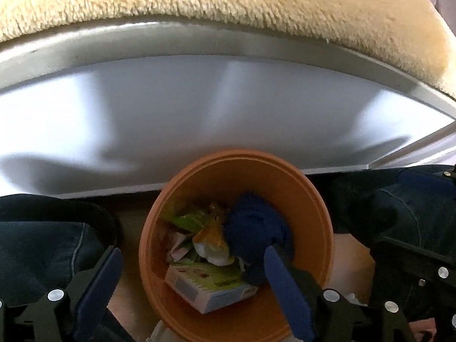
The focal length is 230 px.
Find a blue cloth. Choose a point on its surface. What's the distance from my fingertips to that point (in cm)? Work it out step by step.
Where the fingertips would meet: pixel (194, 252), depth ≈ 13.1 cm
Blue cloth: pixel (254, 225), depth ≈ 32.8 cm
Forward = object depth − fingertip depth = 32.8 − 13.1 = 19.7 cm
Right of the fingertips ≈ 8.7 cm
Down from the fingertips ≈ 1.5 cm
Distance = √(forward² + right² + down²) = √(19.7² + 8.7² + 1.5²) = 21.6 cm
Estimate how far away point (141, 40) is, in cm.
8.4
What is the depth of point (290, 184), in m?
0.291
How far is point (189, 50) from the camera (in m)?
0.098
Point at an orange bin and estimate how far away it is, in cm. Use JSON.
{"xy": [250, 324], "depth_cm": 28.1}
